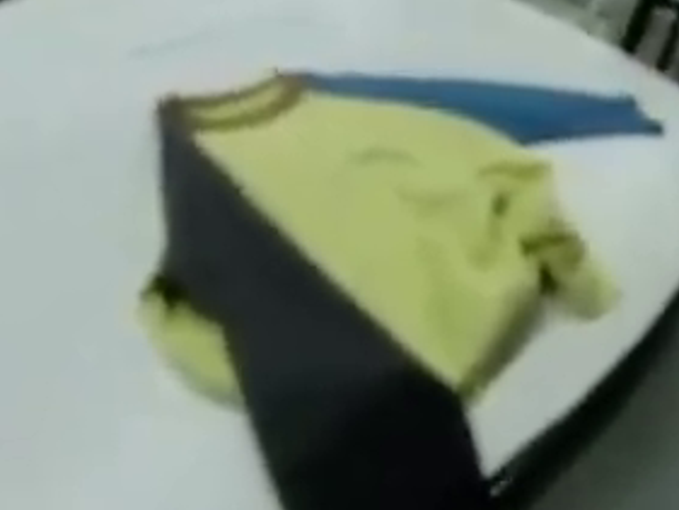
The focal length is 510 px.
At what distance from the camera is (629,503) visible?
0.223 m

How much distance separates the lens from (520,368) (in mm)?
276

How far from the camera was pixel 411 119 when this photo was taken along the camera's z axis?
0.453 metres

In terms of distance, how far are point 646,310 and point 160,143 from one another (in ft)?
1.282

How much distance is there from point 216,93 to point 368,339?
0.328m

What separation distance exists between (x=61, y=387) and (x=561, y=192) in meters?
0.399

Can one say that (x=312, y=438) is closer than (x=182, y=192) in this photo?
Yes

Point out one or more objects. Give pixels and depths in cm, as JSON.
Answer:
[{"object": "blue template", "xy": [498, 109], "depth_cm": 50.2}, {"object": "garment", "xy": [366, 259], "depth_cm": 31.9}]

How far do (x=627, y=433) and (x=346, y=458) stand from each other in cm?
17.5

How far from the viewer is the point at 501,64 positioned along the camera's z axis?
0.610m

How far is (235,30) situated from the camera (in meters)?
0.611

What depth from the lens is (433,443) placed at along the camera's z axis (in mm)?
223

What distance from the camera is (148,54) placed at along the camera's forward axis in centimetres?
55.0

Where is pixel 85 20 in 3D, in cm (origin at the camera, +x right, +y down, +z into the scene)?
(-37.7, -37.0, 65.7)

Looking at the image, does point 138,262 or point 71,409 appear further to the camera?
point 138,262

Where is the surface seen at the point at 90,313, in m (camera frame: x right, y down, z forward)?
(-0.147, 0.030, 0.278)

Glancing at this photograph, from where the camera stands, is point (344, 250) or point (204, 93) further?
point (204, 93)

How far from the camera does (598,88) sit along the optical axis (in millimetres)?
611
